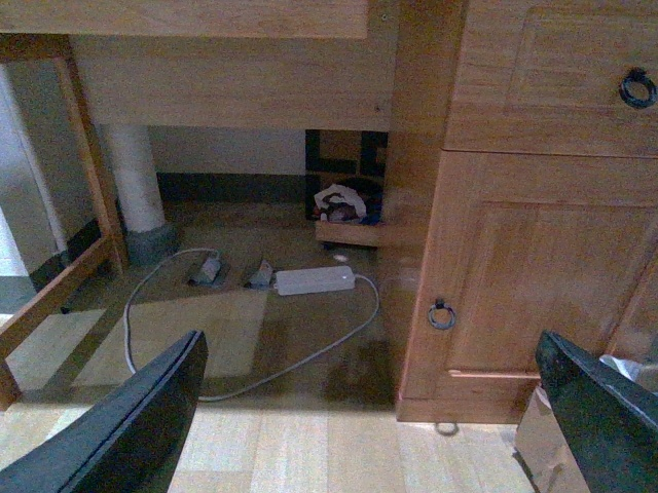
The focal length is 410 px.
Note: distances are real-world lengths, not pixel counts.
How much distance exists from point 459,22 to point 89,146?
89.7cm

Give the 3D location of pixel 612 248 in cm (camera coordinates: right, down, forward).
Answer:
(40.2, -0.5, 57.6)

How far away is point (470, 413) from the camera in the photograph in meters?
0.758

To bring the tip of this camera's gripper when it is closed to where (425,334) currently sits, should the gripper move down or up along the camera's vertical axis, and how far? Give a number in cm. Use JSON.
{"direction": "down", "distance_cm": 11.4}

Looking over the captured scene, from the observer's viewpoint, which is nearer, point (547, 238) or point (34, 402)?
point (547, 238)

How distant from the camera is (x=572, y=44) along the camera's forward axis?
44.6cm

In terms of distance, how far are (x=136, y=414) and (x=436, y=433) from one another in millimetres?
743

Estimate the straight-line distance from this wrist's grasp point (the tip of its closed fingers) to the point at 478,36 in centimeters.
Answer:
45.6

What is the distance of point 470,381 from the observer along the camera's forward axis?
2.338 ft

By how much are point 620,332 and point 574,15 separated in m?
0.479

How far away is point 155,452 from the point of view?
78 mm

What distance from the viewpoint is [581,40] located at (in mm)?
445

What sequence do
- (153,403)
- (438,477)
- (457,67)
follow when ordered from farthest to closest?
1. (438,477)
2. (457,67)
3. (153,403)

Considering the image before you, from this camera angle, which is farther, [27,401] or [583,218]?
[27,401]

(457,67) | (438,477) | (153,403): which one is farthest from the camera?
(438,477)

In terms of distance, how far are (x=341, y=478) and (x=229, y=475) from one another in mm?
184

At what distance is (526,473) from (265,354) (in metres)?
0.530

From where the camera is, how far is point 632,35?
0.441 meters

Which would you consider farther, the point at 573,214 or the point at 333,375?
the point at 333,375

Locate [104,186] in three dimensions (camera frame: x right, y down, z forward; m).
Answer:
(-0.564, -0.163, 1.019)

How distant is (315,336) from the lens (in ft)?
2.993

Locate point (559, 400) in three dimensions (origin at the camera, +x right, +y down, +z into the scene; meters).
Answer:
(0.052, 0.034, 0.092)

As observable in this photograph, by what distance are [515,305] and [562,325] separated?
0.085 m

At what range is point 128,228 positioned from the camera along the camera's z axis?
108.4 cm

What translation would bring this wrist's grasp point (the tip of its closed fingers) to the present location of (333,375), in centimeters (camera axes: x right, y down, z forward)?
(0.1, 23.0, 73.2)

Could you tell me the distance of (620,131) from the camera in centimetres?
49.1

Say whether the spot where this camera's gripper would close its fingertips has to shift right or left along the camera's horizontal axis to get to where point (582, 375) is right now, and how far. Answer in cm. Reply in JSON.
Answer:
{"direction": "right", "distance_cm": 4.5}
